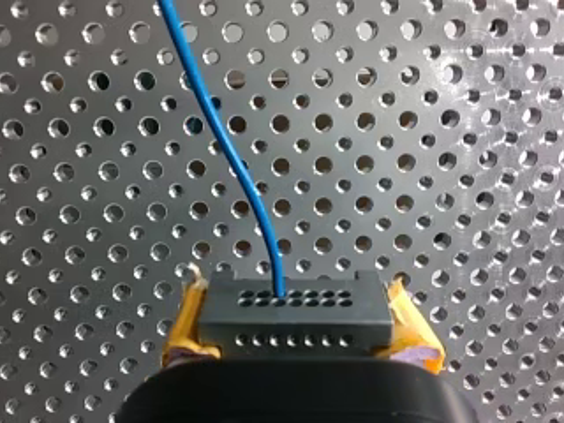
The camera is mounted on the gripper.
- How far away does the spot at (x=252, y=319) sit from the point where this was shot? Answer in a sentence.
- Relative to the camera, the spot at (x=252, y=319) sits at a depth of 4.4 in.
- I'd like the distance from the camera to the black connector seen at (x=296, y=326). Answer in a sentence.
- In this image, the depth of the black connector seen at (x=296, y=326) is roughly 4.3 in.
- Next, the distance between the black connector seen at (x=296, y=326) and the table seen at (x=480, y=177). Answer in a sentence.
- distance from the black connector seen at (x=296, y=326) to the table seen at (x=480, y=177) is roughly 7.2 in
